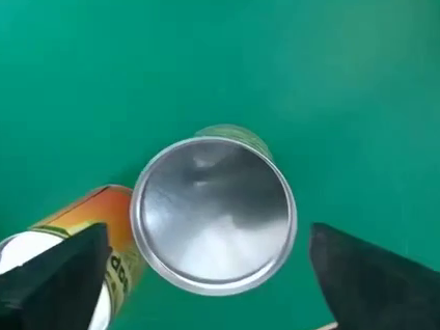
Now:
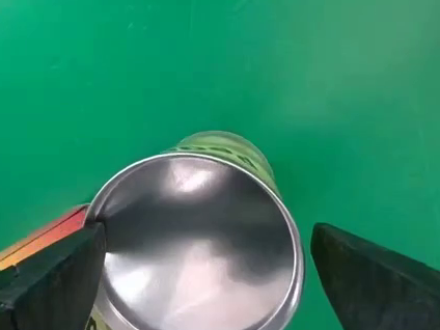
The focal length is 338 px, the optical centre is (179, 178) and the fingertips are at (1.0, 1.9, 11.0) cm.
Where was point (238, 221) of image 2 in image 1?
[248, 188]
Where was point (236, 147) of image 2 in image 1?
[246, 136]
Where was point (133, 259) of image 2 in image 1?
[167, 218]
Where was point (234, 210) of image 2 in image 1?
[245, 180]
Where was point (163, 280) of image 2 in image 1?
[189, 235]
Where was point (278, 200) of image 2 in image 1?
[279, 172]
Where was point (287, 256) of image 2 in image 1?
[283, 210]
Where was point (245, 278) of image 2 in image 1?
[252, 229]
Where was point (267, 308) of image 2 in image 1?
[269, 252]
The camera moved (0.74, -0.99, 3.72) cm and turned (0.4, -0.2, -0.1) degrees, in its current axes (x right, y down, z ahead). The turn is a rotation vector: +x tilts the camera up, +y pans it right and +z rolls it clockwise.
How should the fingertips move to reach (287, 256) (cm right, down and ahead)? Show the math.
Same point in image 1: (283, 210)
Lens distortion: small
Without the rotation = (283, 210) rotated by (-0.4, 0.2, 0.1) degrees = (284, 213)
Shift in y = 213 - 256 = -43 px
Pixels from centre = 213 - 178 = 35 px
Depth = (focal length * move down - pixels from centre * move ahead) / shift = (338 * (-0.99) - 35 * 3.72) / (-43) = (-334.62 - 130.2) / (-43) = -464.82 / (-43) = 10.8 cm
Right of the camera = (x - centre x) * depth / focal length = (287 - 179) * 10.8 / 338 = 3.5 cm
Down from the camera = (y - centre y) * depth / focal length = (256 - 178) * 10.8 / 338 = 2.5 cm
Offset = (right, down, depth) - fingertips = (3.5, 2.5, 10.8) - (1.0, 1.9, 11.0) = (2.5, 0.6, -0.2) cm
Would the fingertips close on that exact spot? maybe
